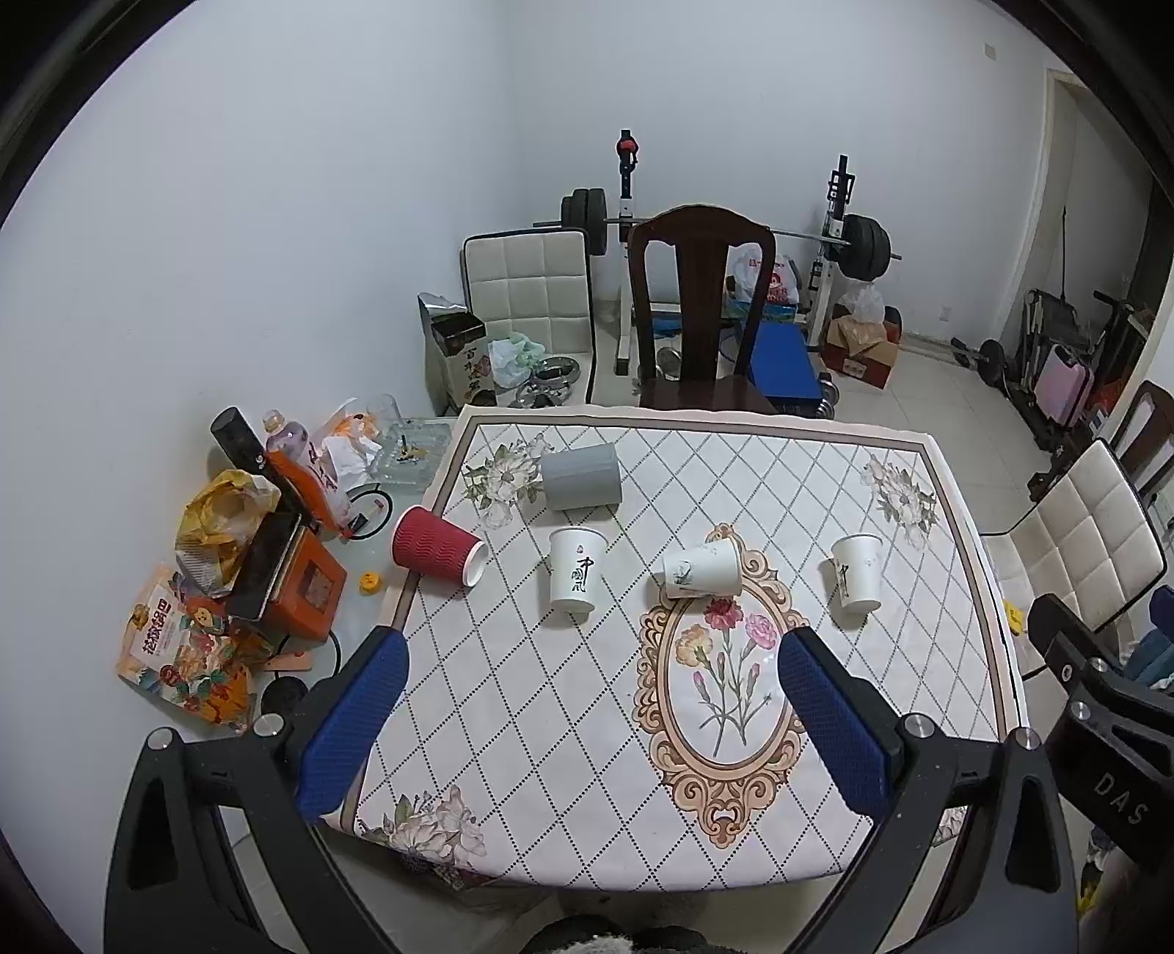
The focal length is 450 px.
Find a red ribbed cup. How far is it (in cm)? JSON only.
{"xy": [430, 544], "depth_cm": 53.1}
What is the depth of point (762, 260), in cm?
107.2
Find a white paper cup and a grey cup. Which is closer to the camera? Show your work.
White paper cup: pixel (577, 548), depth ≈ 52.1 cm
Grey cup: pixel (577, 478), depth ≈ 58.5 cm
Compare the depths: 52.1 < 58.5
Answer: white paper cup
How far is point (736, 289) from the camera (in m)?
1.887
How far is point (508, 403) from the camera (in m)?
1.277
